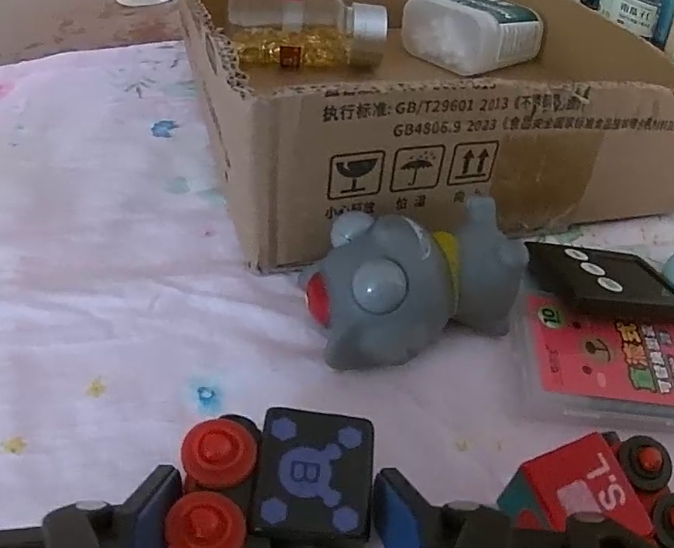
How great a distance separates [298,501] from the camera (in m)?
0.124

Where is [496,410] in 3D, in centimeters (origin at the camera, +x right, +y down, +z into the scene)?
(5.4, 4.5, 18.6)

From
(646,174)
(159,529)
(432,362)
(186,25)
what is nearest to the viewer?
(159,529)

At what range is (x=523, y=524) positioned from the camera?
145mm

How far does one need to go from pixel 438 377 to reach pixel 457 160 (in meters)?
0.080

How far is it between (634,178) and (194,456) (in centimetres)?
23.5

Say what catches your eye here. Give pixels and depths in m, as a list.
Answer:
- cardboard box [480,148]: 0.210 m
- black toy train car [298,507]: 0.124 m

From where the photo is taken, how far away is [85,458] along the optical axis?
15.6cm

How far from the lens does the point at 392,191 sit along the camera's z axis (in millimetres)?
211

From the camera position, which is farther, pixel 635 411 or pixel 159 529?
pixel 635 411

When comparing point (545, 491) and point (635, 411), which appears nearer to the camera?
point (545, 491)

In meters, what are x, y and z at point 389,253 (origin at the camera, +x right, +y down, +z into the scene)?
(0.016, -0.006, 0.180)

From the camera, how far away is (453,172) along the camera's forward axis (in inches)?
8.43

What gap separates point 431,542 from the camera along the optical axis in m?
0.100

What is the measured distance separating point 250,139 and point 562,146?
0.419 feet

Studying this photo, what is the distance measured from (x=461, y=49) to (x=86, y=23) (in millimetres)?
317

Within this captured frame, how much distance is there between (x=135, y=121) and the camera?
0.989ft

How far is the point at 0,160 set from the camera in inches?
10.44
